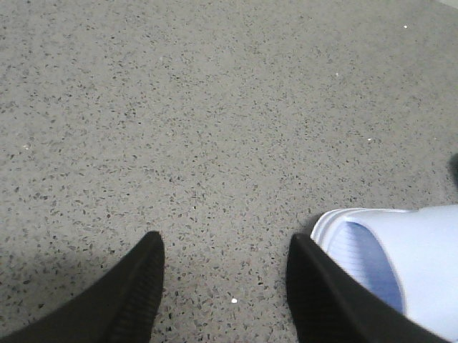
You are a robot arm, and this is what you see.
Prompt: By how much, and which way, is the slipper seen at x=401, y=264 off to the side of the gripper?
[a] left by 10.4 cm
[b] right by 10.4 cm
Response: b

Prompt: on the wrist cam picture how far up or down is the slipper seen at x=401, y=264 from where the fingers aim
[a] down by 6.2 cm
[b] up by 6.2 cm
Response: a

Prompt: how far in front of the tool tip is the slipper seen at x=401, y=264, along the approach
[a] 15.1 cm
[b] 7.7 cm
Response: b

